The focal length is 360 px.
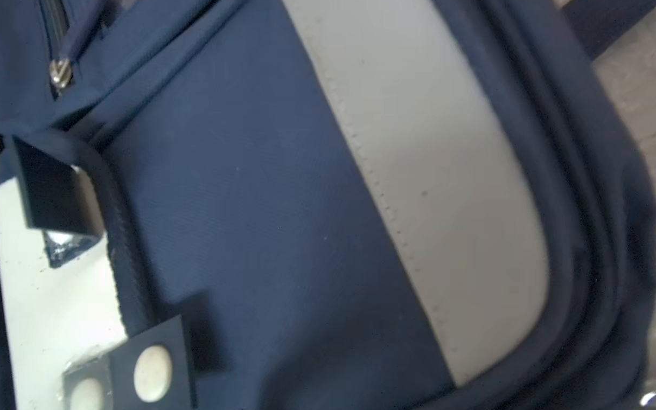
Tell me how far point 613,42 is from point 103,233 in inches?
7.43

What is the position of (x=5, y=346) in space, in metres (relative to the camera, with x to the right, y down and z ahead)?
(-0.123, 0.051, 0.140)

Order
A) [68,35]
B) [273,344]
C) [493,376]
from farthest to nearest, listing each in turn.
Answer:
[68,35] → [273,344] → [493,376]

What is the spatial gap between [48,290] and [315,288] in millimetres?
104

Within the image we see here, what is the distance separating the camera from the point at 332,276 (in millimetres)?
96

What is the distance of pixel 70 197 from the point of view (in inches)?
5.06

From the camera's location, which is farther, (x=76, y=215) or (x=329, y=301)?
(x=76, y=215)

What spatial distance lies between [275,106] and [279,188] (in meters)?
0.02

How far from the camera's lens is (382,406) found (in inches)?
3.44

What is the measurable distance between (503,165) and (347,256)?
0.143ft

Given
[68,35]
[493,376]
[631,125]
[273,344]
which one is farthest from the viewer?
[68,35]

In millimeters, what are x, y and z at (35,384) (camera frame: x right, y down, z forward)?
(-102, 59, 127)

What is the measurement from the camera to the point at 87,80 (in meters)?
0.14

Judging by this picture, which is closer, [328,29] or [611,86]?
[328,29]

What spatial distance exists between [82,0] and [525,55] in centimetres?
17.5

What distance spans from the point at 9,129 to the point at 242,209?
0.12m

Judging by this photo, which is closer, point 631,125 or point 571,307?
point 571,307

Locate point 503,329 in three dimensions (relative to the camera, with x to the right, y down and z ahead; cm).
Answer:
(4.1, 2.7, 8.1)

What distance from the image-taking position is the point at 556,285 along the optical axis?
0.261 feet

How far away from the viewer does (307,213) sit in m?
0.10

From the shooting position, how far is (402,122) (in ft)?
0.31

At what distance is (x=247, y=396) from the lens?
102 mm

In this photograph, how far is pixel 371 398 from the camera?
0.291 feet
